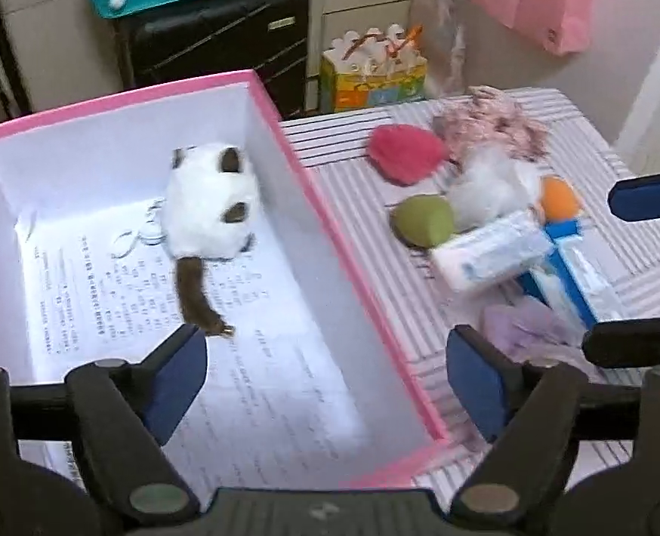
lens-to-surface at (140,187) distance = 0.419 m.
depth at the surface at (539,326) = 0.381 m.
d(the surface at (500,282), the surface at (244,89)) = 0.235 m.
